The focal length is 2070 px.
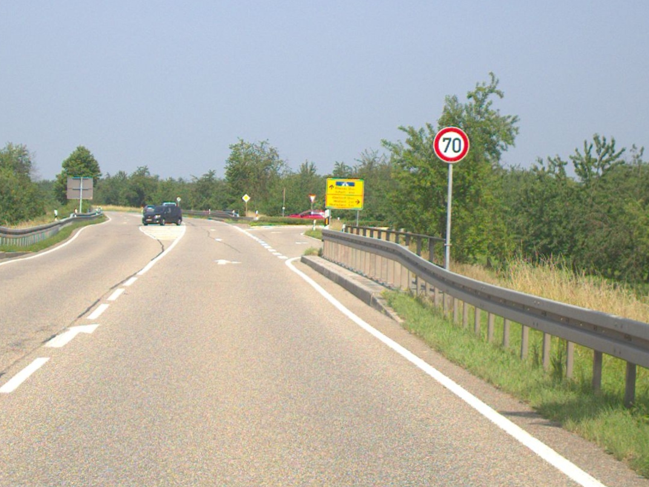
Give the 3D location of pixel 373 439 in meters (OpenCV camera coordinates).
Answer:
(0.33, 1.32, 14.08)

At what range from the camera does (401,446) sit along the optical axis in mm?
13784

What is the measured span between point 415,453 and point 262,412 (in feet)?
9.08

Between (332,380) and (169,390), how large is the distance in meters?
1.94

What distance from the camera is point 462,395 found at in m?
17.6

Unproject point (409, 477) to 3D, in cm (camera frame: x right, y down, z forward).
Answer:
(50, 135, 1212)

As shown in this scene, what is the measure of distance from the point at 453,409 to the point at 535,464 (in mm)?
3605

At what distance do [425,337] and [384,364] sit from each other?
5.07 metres

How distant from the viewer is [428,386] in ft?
60.9

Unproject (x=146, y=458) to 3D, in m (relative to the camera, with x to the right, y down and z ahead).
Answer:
(-1.11, 1.33, 12.87)

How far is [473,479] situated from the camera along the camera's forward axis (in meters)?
12.0

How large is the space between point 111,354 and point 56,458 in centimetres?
933

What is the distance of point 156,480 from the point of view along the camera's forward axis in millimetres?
11804

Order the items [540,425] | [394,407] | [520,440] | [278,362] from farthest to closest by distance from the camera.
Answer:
[278,362]
[394,407]
[540,425]
[520,440]

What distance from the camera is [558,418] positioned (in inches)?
617

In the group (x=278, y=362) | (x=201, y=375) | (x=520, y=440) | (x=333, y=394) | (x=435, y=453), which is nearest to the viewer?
(x=435, y=453)

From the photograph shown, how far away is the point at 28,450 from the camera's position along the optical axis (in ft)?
43.2

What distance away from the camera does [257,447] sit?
13.5 meters

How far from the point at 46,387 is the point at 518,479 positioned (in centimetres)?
670

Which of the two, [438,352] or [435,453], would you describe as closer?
[435,453]

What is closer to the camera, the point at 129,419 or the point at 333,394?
the point at 129,419

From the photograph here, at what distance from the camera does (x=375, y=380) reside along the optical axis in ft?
62.6
